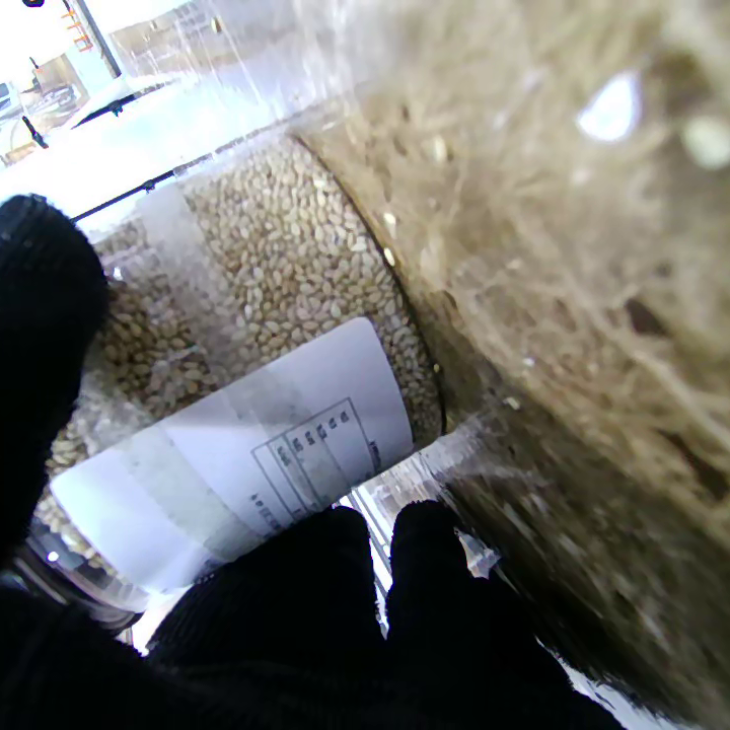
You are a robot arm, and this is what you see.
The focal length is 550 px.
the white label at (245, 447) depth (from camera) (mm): 95
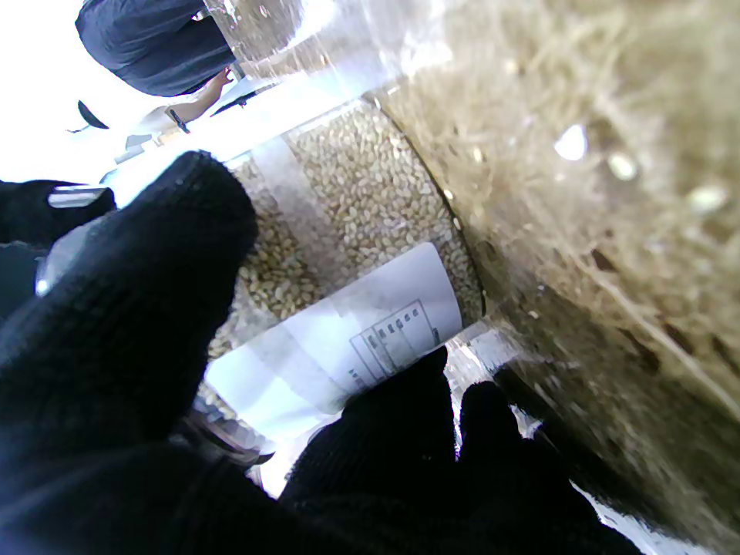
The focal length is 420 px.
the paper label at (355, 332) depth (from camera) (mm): 105
